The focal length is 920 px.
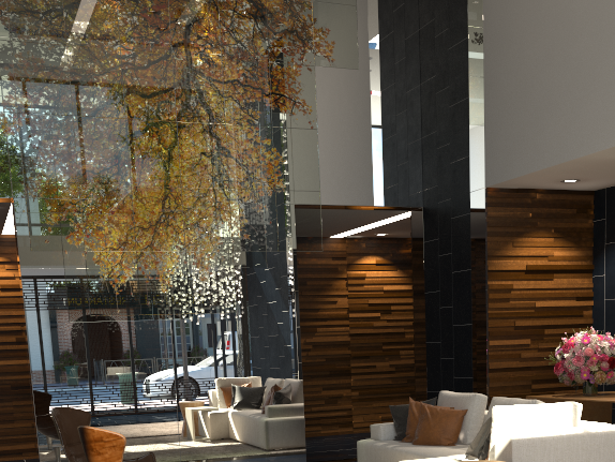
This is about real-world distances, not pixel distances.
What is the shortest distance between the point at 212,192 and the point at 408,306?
18.1 ft

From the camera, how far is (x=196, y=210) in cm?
904

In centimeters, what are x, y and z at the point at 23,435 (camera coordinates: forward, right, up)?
(1187, -367, -256)

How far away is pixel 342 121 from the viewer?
10655mm

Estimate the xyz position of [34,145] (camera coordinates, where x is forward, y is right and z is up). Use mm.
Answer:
(8636, -2325, 674)

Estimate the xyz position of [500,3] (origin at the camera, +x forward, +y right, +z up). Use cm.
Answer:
(949, 181, 202)

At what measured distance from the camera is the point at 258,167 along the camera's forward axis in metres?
9.30

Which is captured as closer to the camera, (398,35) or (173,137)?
(173,137)

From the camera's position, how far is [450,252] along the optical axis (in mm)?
10243

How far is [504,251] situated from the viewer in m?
9.59

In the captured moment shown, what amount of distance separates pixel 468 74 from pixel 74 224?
4176 mm

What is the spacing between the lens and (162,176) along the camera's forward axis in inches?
354

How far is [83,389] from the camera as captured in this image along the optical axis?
9.37 m

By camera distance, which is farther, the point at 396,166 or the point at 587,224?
the point at 396,166

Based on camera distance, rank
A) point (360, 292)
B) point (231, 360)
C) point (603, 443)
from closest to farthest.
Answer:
1. point (603, 443)
2. point (231, 360)
3. point (360, 292)

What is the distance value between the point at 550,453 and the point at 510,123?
392 cm

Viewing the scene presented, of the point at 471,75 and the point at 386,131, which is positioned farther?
the point at 386,131

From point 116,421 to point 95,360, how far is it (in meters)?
0.64

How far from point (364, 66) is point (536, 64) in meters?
2.42

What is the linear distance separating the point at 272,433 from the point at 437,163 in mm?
3419

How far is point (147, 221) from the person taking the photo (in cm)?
887

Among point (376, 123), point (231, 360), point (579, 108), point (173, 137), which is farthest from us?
point (376, 123)

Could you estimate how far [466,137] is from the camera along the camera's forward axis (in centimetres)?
1000
